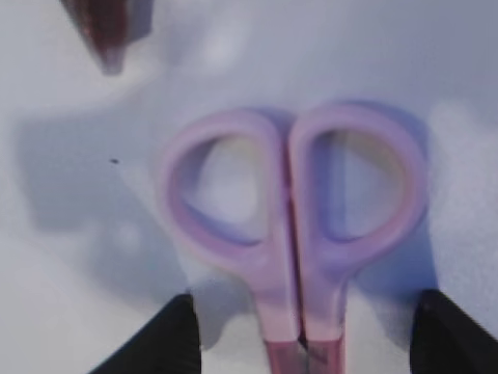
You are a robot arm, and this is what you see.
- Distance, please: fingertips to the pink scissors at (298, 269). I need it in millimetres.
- approx 14 mm
